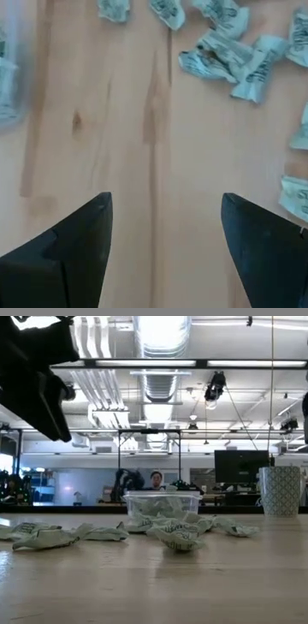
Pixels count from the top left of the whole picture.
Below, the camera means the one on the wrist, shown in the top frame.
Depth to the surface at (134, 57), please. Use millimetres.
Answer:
252 millimetres from the camera.
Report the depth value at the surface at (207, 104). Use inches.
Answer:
About 9.1 inches.
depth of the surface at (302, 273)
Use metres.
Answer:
Depth: 0.062 metres.
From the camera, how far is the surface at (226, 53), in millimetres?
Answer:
The camera is 227 millimetres from the surface at (226, 53).
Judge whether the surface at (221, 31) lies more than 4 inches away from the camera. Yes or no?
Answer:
yes
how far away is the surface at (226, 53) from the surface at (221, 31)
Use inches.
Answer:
Around 1.1 inches, point to point.
